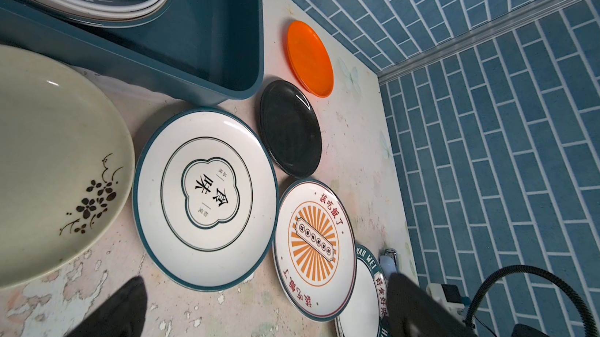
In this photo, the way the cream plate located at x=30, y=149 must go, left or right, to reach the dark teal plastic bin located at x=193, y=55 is right.
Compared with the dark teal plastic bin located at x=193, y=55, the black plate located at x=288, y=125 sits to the right in the photo.
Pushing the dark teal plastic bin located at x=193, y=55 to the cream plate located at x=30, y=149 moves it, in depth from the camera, closer
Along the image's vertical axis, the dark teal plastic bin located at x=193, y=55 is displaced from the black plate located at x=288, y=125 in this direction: up.
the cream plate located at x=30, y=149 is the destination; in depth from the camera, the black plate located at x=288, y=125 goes closer
